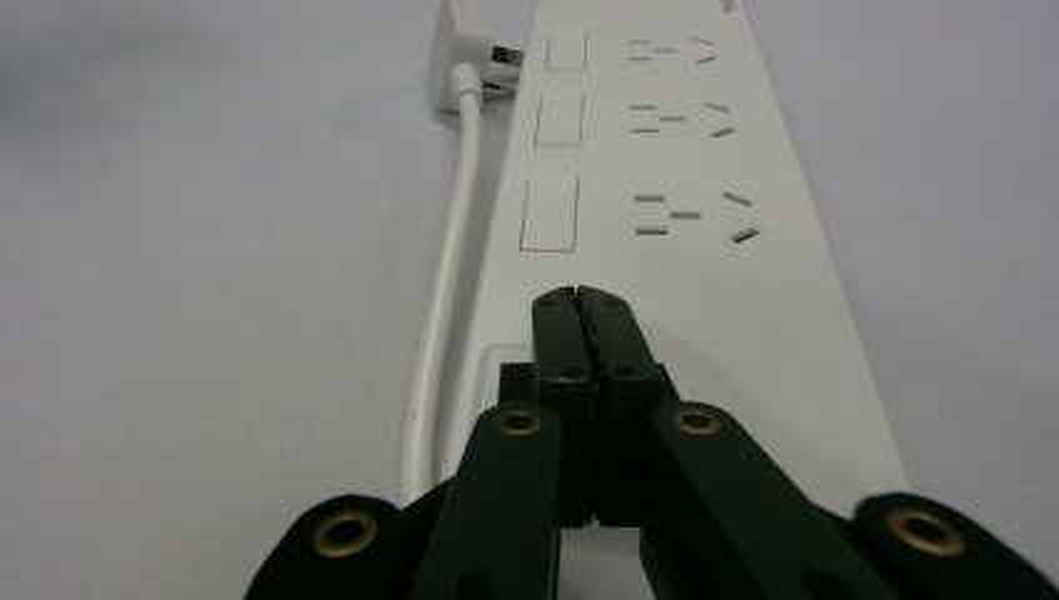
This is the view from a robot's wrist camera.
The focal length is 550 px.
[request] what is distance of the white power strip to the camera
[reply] 156 mm.
